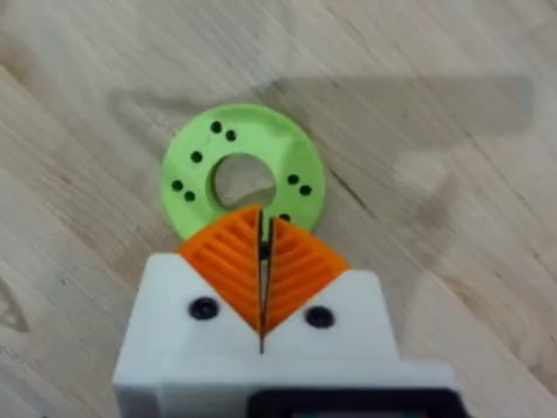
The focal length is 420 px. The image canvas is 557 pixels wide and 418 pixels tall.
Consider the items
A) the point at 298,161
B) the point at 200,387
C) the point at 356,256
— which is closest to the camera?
the point at 200,387

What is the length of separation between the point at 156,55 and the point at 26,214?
124 mm

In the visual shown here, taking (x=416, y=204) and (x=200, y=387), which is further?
(x=416, y=204)

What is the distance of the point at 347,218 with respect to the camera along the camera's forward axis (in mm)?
249

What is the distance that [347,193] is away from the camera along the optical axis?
24.6 cm

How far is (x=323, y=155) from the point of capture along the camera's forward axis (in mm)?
242

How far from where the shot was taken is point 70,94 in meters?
0.235

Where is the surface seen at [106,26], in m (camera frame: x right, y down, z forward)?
(-0.096, -0.102, 0.228)

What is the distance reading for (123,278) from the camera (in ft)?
0.839

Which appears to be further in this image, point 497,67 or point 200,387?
point 497,67

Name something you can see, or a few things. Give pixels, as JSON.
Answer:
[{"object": "small dark screw", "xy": [265, 249]}, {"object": "green ring-shaped disc", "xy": [241, 174]}]

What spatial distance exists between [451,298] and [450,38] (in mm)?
146

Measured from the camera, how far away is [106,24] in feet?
0.748

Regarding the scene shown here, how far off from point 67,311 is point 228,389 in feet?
0.672

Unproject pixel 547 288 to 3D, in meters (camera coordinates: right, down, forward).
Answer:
(0.154, 0.046, 0.256)

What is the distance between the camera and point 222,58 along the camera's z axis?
0.232 meters

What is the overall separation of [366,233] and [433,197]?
42mm

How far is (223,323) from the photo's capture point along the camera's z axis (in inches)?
4.64
